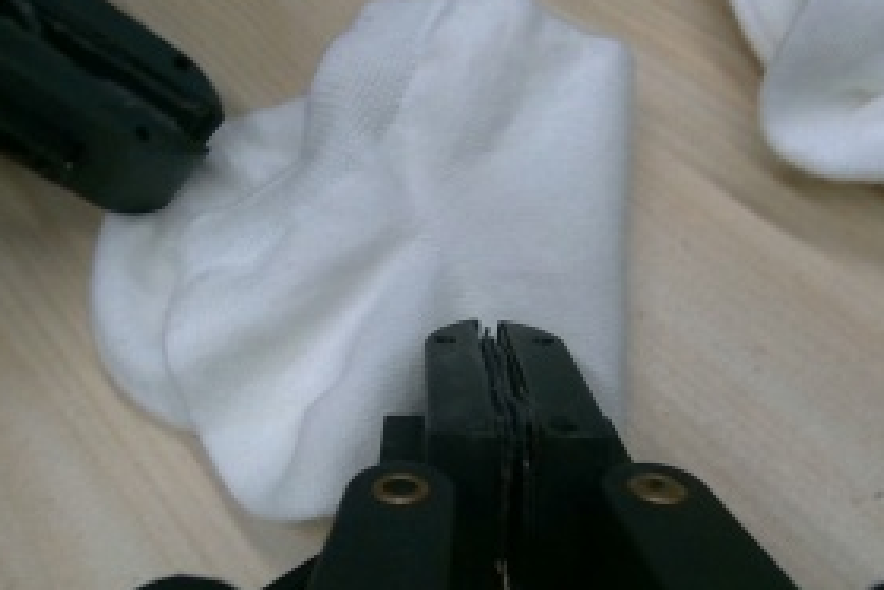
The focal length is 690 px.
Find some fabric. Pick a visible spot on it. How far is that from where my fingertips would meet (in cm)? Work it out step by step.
Where the fingertips would meet: pixel (481, 376), depth ≈ 11.2 cm
Fabric: pixel (397, 207), depth ≈ 10.8 cm
Forward = object depth − fingertip depth = 10.8 − 11.2 = -0.4 cm
Right of the fingertips ≈ -1.3 cm
Down from the fingertips ≈ -2.6 cm
Straight-line distance = √(forward² + right² + down²) = √((-0.4)² + (-1.3)² + (-2.6)²) = 2.9 cm
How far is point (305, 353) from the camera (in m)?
0.10
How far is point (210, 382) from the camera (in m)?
0.10
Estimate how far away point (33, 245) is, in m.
0.14
